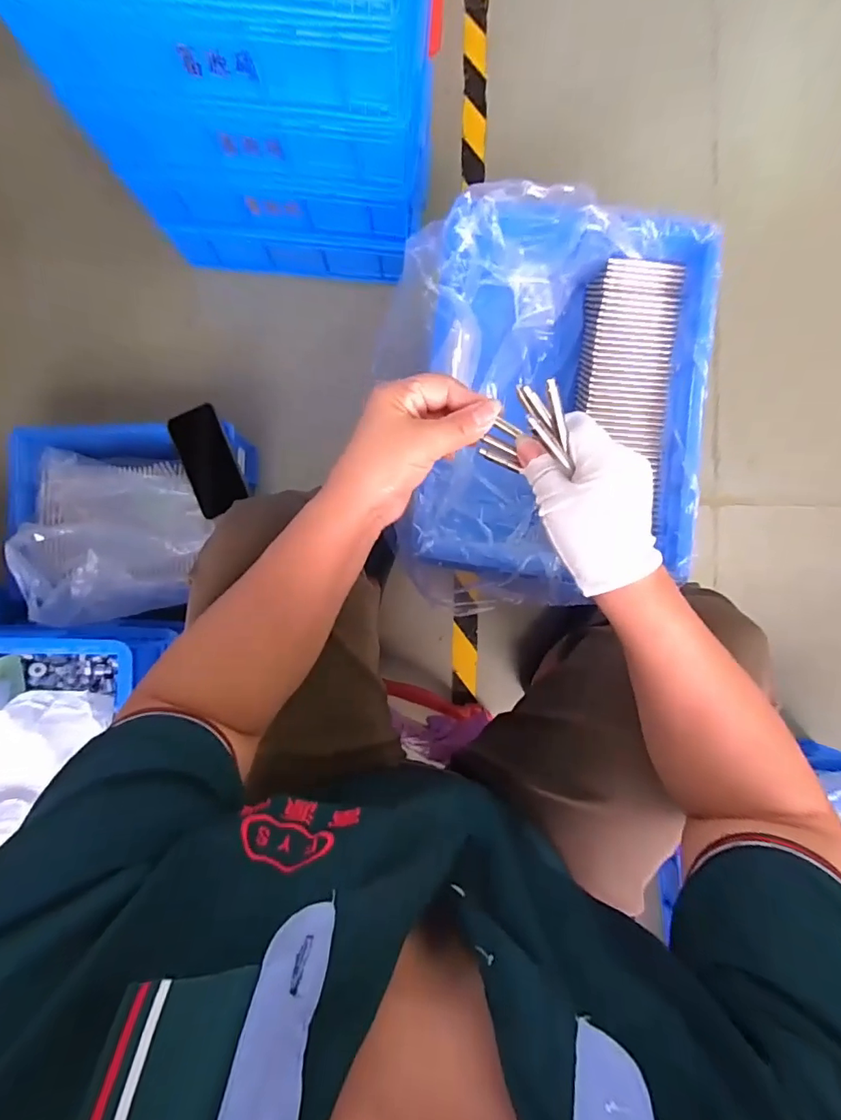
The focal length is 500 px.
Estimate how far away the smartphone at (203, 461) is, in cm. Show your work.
Edge pixels: (186, 411), (228, 510)
Actual size parallel to the image plane ≈ 15.8 cm
Size in the image = √((228 - 186)² + (510 - 411)²) = 108 px
Depth = focal length × actual size / size in the image = 500 × 15.8 / 108 = 73.1 cm
